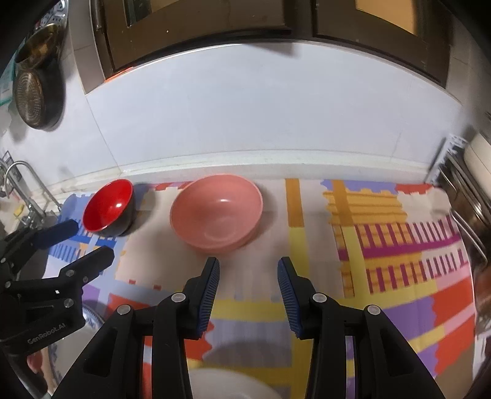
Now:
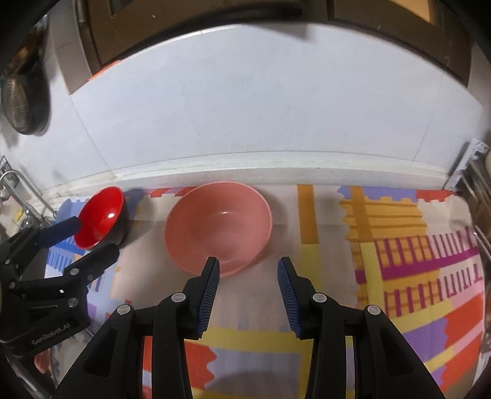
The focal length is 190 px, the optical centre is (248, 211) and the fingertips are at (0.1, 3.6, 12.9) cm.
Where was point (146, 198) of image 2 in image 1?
[151, 191]
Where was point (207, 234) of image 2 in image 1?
[207, 217]
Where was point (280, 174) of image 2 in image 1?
[271, 169]
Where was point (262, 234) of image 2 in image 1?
[255, 218]
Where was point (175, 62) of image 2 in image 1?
[182, 72]
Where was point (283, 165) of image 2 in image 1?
[273, 162]
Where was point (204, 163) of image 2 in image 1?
[204, 160]
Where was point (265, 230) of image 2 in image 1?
[258, 214]
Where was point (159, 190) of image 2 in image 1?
[163, 184]
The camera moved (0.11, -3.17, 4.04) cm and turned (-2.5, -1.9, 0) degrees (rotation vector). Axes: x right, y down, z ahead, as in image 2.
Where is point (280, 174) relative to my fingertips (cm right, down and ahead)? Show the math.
Same point in image 1: (271, 169)
Lens distortion: small
Corrected for the turn = (271, 169) rotated by (2.5, 1.9, 0) degrees = (278, 160)
Disparity in y = 160 - 174 = -14 px
Pixels from centre = 160 - 211 = -51 px
Depth = (focal length · move down - pixels from centre · move ahead) / disparity = (190 · (-3.17) - (-51) · 4.04) / (-14) = (-602.3 - (-206.04)) / (-14) = -396.26 / (-14) = 28.3 cm
Right of the camera ≈ 5.0 cm
Down from the camera ≈ -5.6 cm
Offset = (right, down, depth) - fingertips = (5.0, -5.6, 28.3) - (0.1, 3.6, 12.9) = (4.9, -9.2, 15.4) cm
Would the fingertips close on that exact spot? no
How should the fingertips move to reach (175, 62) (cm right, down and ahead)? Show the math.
Same point in image 1: (182, 72)
Lens distortion: too large to triangulate
Depth by eye ≈ 16.0 cm
Right of the camera ≈ -8.7 cm
Down from the camera ≈ -17.7 cm
Offset = (right, down, depth) - fingertips = (-8.7, -17.7, 16.0) - (0.1, 3.6, 12.9) = (-8.8, -21.3, 3.1) cm
Would the fingertips close on that exact spot? no
